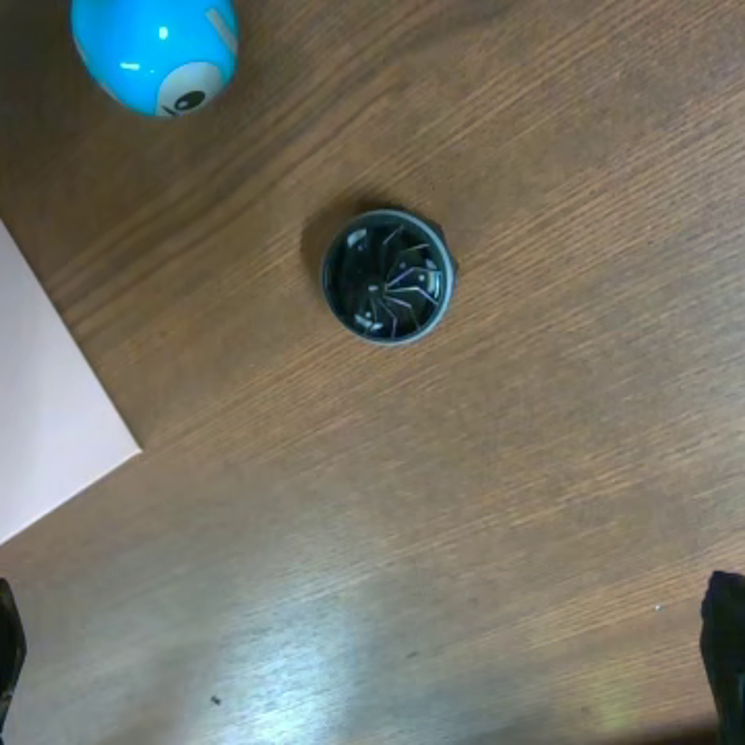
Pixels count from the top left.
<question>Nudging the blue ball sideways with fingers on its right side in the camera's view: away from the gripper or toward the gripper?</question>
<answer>Away from the gripper</answer>
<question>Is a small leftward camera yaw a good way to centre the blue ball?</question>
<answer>Yes</answer>
